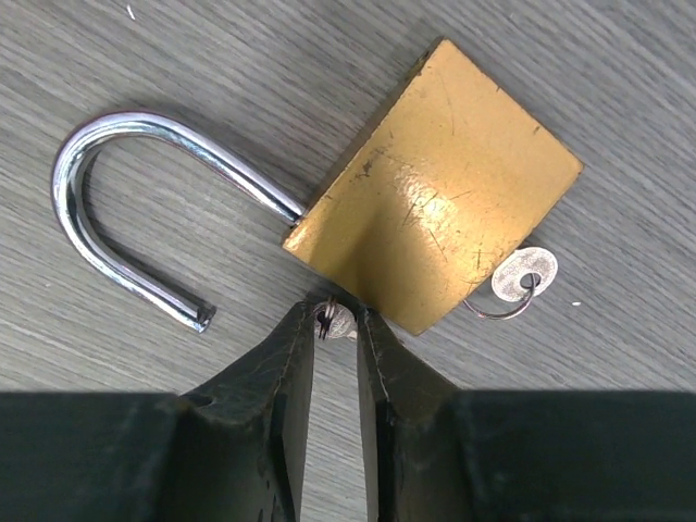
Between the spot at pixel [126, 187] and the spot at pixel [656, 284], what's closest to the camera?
the spot at pixel [126, 187]
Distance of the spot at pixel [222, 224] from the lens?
13.8 cm
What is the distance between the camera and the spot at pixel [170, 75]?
12.0 cm
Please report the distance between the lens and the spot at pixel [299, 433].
11.6 cm
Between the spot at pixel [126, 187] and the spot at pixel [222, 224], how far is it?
2.8 cm
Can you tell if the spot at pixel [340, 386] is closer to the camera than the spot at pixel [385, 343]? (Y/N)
N
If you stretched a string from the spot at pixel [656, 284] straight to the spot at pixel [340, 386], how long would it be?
11.0 cm
